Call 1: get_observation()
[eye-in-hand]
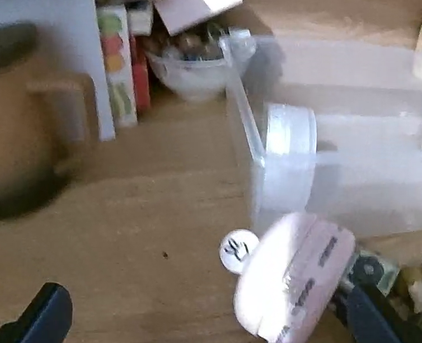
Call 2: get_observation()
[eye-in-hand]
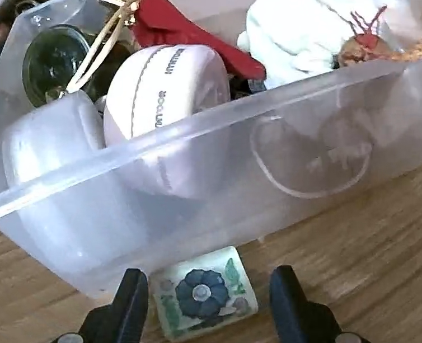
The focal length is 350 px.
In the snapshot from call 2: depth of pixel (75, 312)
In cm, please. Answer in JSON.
{"answer_cm": 12.7}
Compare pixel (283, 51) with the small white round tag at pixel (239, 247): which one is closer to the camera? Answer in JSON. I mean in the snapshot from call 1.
{"answer": "small white round tag at pixel (239, 247)"}
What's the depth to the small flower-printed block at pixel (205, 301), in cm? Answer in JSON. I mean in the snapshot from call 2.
{"answer_cm": 12.3}
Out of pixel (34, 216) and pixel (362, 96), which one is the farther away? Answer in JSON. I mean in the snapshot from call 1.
{"answer": "pixel (362, 96)"}
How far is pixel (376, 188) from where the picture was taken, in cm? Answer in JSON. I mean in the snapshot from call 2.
{"answer_cm": 14.9}
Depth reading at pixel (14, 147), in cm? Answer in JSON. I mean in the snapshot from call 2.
{"answer_cm": 9.8}
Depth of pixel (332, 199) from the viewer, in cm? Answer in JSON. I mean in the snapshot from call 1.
{"answer_cm": 17.2}
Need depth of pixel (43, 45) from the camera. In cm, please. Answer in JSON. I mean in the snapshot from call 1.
{"answer_cm": 21.7}
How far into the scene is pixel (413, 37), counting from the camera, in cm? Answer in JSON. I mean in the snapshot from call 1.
{"answer_cm": 40.0}
